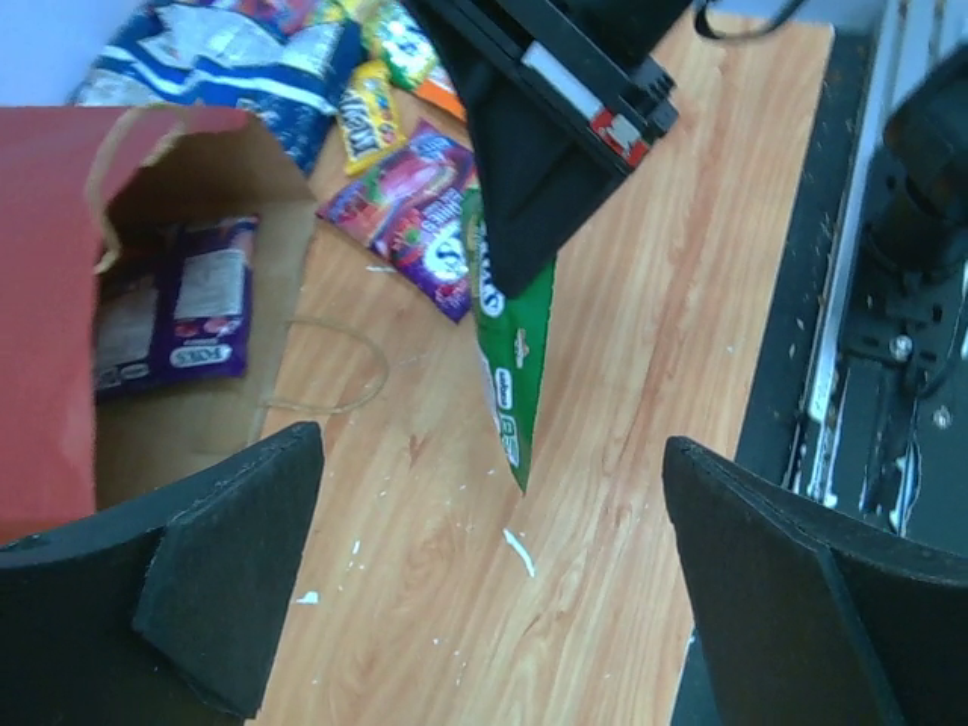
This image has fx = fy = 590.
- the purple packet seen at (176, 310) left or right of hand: Left
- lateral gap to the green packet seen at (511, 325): 0.7 centimeters right
